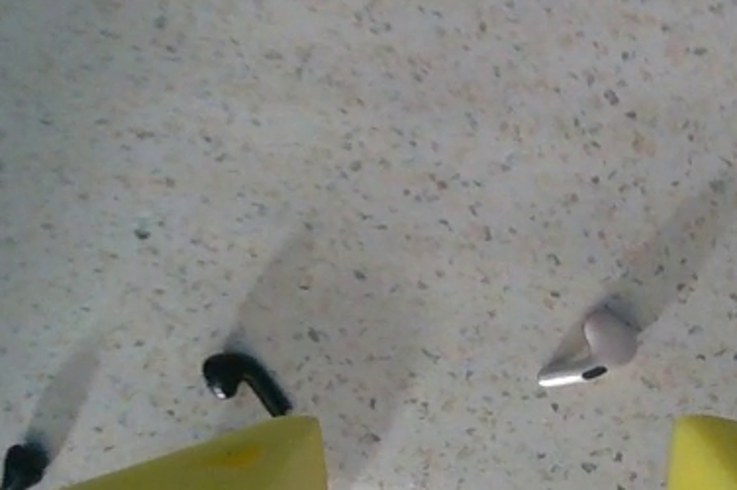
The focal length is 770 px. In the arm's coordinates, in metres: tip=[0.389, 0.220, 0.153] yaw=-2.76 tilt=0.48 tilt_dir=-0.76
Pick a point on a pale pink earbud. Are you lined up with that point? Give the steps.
Pale pink earbud: pixel (594, 349)
Where the gripper would land: (591, 270)
Offset right in the picture: about 0.001 m
Offset up in the picture: about -0.024 m
Picture right, in the arm's axes = (cos(yaw), sin(yaw)) = (cos(-2.76), sin(-2.76)) = (-0.928, -0.372)
Picture up, in the arm's axes = (-sin(yaw), cos(yaw)) = (0.372, -0.928)
Move = offset right * picture right + offset up * picture up = 0.001 * (-0.928, -0.372) + (-0.024) * (0.372, -0.928) = (-0.010, 0.022) m
Target = tip + move = (0.389, 0.220) + (-0.010, 0.022) = (0.379, 0.242) m
Length of the move = sqrt((-0.010)^2 + 0.022^2) = 0.024 m
Lined up (within 0.02 m)? 0.024 >= 0.02, so no
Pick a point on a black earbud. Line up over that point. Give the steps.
Black earbud: pixel (245, 379)
Where the gripper would land: (591, 270)
Offset right in the picture: about -0.114 m
Offset up in the picture: about -0.039 m
Picture right, in the arm's axes = (cos(yaw), sin(yaw)) = (cos(-2.76), sin(-2.76)) = (-0.928, -0.372)
Picture up, in the arm's axes = (-sin(yaw), cos(yaw)) = (0.372, -0.928)
Move = offset right * picture right + offset up * picture up = -0.114 * (-0.928, -0.372) + (-0.039) * (0.372, -0.928) = (0.091, 0.079) m
Target = tip + move = (0.389, 0.220) + (0.091, 0.079) = (0.480, 0.299) m
Length of the move = sqrt(0.091^2 + 0.079^2) = 0.121 m
Lined up before the move (within 0.02 m)? 0.121 >= 0.02, so no
